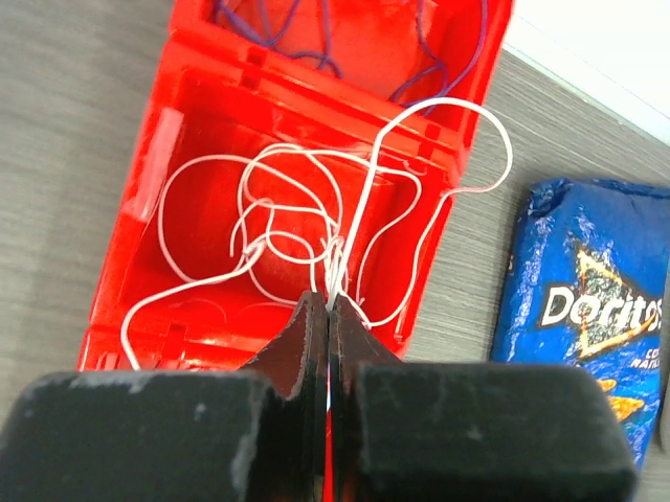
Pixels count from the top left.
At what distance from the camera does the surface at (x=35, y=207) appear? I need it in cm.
Around 21.9 centimeters.
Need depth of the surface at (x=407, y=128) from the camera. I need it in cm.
Estimated at 19.6 centimeters.
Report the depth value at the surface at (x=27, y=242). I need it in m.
That's 0.221 meters.
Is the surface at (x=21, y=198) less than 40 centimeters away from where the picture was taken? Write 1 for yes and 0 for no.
1
